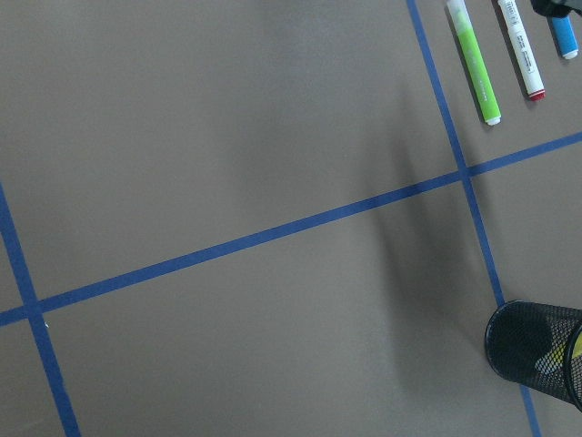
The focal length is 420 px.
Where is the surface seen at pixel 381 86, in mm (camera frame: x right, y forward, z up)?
(87, 407, 128)

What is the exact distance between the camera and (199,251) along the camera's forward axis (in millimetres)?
354

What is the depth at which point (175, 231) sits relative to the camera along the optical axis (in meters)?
0.350

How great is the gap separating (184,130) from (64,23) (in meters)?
0.124

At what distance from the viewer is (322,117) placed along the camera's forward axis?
38.9 centimetres

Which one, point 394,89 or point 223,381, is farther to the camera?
point 394,89

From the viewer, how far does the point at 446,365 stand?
409mm

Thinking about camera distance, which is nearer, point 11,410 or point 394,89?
point 11,410

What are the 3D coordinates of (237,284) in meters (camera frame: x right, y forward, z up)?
(-0.045, 0.361, -0.055)

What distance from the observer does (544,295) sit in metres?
0.445

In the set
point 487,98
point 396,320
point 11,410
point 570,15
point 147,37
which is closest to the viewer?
point 11,410

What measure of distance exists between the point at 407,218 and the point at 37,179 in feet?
1.050

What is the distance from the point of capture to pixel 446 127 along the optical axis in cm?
42.3

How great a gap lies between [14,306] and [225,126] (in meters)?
0.216

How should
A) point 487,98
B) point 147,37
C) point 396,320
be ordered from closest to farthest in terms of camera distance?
point 147,37, point 396,320, point 487,98

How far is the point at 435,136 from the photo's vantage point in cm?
42.0

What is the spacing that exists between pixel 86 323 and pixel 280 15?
1.021 ft

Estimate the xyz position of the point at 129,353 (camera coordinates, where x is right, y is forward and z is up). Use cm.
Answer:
(-12.8, 33.6, -10.6)

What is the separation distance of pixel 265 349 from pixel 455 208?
230 mm

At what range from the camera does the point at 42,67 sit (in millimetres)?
330

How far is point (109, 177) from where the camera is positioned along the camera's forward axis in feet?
1.111

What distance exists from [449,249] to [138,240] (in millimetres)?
290

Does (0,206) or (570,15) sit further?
(570,15)
